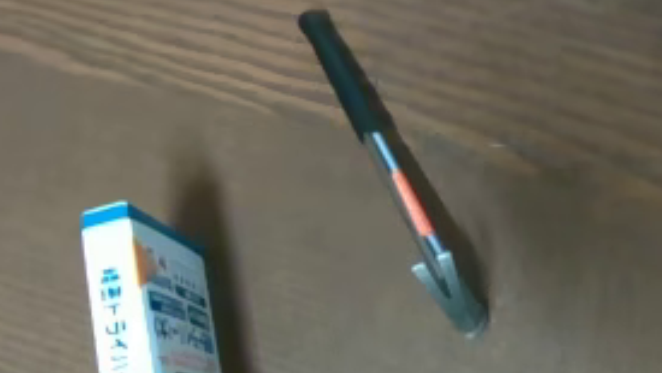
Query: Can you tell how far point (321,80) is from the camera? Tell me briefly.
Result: About 41.2 cm.
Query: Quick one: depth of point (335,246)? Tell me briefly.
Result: 38.1 cm.
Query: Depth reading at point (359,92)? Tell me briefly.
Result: 39.6 cm or so.
